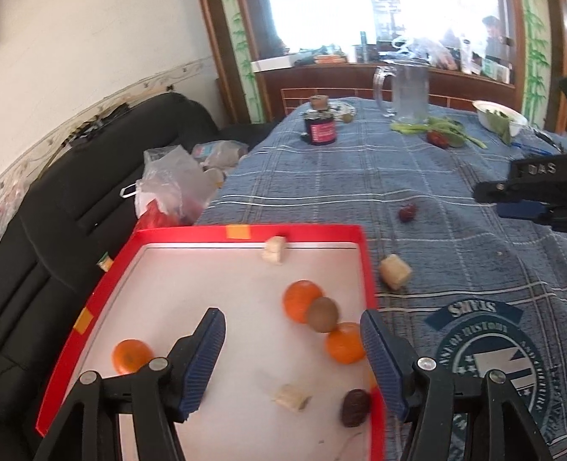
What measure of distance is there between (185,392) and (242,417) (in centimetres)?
10.9

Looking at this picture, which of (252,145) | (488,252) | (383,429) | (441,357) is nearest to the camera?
(383,429)

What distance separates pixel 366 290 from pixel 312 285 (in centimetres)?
5.0

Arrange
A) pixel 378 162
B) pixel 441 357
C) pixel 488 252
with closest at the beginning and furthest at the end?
pixel 441 357 → pixel 488 252 → pixel 378 162

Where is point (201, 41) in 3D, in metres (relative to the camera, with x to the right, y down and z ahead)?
(-0.541, -1.236, 1.305)

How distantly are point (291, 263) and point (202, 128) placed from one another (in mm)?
1182

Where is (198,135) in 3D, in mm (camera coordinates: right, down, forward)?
(-420, -471, 1180)

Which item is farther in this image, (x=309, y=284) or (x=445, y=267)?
(x=445, y=267)

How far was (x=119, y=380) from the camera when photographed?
63 millimetres

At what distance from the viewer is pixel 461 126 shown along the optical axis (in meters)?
0.45

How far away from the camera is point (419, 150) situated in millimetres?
394

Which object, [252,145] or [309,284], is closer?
[309,284]

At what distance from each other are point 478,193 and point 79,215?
3.490 ft

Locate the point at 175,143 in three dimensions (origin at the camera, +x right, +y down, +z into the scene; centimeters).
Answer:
(-50.0, -40.5, 108.4)

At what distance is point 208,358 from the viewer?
8.7 cm

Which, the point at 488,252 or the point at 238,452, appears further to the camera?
the point at 488,252

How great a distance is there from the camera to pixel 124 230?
0.85 meters

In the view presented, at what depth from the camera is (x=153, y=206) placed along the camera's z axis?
2.191 feet

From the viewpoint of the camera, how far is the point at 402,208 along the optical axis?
0.27 metres

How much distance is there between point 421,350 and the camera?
16.3 cm

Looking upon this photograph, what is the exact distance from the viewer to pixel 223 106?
1.58 metres

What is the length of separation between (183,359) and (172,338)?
0.474ft

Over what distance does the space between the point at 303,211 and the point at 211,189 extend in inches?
22.08
